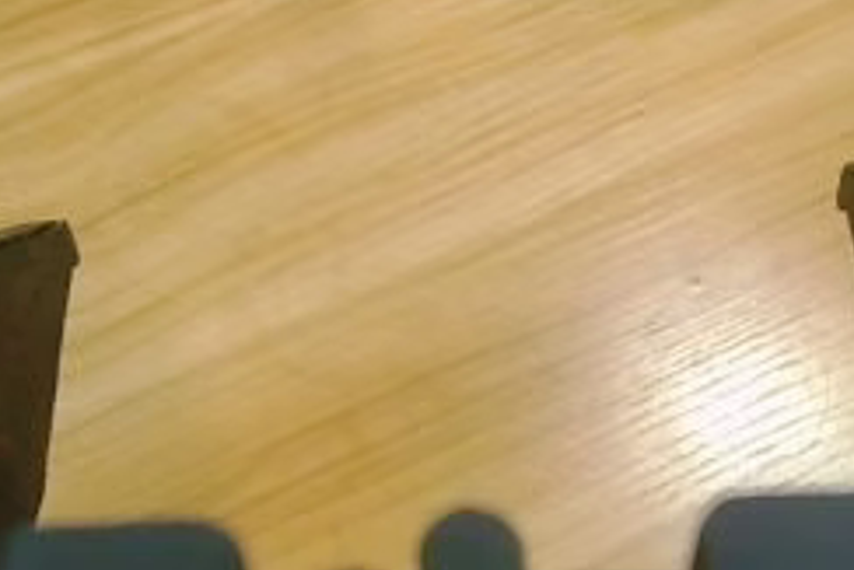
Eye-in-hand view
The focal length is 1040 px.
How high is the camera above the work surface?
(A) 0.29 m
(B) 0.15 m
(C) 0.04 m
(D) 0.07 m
(A)

